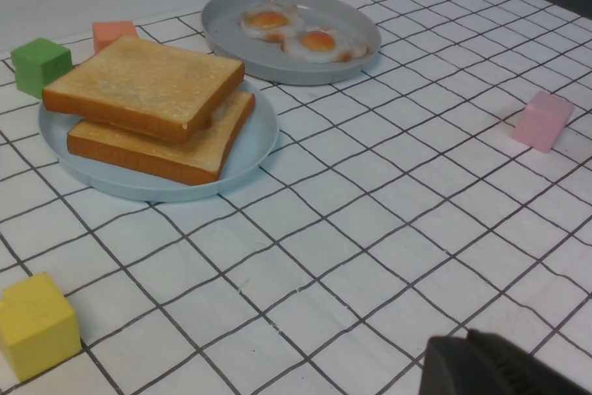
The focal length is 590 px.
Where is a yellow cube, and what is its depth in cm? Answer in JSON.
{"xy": [33, 323], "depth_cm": 29.3}
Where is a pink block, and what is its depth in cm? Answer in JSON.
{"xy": [548, 111], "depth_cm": 49.8}
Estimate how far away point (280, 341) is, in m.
0.341
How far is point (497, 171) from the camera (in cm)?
49.0
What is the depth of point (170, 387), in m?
0.313
